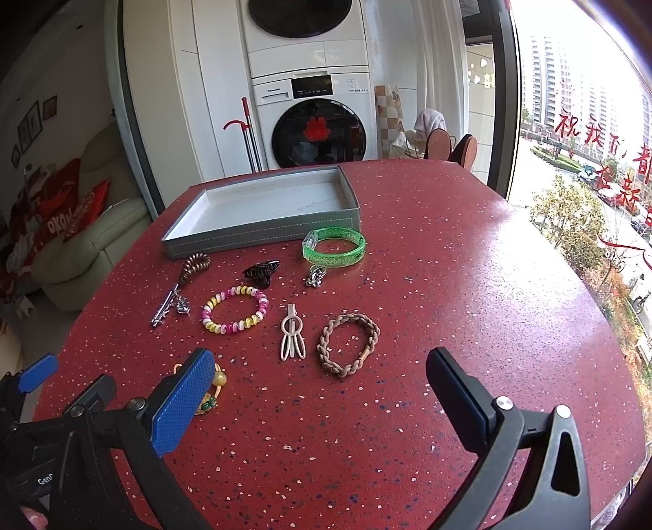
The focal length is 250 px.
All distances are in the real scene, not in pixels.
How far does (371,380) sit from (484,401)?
118mm

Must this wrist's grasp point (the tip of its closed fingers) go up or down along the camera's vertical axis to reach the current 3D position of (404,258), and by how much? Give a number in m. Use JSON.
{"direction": "up", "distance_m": 0.060}

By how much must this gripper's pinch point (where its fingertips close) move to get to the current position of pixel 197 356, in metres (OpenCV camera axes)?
(-0.055, -0.002, -0.032)

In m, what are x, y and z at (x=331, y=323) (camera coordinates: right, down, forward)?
(0.010, 0.039, 0.213)

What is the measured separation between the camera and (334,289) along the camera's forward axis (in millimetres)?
255

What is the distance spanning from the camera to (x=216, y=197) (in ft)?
1.579

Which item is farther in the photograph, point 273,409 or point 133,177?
point 133,177

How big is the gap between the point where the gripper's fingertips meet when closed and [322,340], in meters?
0.074

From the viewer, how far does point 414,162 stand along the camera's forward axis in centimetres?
55.6

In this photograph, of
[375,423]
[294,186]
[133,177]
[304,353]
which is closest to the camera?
[375,423]

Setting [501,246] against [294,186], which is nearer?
[501,246]

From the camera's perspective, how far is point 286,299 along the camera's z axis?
251mm

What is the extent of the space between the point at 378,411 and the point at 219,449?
119mm

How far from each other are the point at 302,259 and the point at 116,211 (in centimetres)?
113.1

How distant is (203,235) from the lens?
12.33 inches

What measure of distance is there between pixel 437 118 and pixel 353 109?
43.5 cm

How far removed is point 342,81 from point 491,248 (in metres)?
1.149

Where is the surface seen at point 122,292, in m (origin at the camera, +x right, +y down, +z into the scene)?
(-0.305, 0.021, 0.301)

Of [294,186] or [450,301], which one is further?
[294,186]

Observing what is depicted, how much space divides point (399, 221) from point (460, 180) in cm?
25.9

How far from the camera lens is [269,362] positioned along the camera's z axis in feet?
0.648

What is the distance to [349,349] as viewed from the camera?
0.199 m

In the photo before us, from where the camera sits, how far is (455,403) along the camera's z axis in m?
0.076

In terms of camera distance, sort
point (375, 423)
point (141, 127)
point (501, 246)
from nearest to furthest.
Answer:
1. point (375, 423)
2. point (501, 246)
3. point (141, 127)

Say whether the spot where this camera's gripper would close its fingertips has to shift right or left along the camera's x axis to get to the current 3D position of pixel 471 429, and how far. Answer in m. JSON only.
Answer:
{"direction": "right", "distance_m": 0.050}

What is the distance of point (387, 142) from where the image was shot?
3.993ft

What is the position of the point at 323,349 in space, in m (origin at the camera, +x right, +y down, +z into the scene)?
(0.003, 0.056, 0.193)
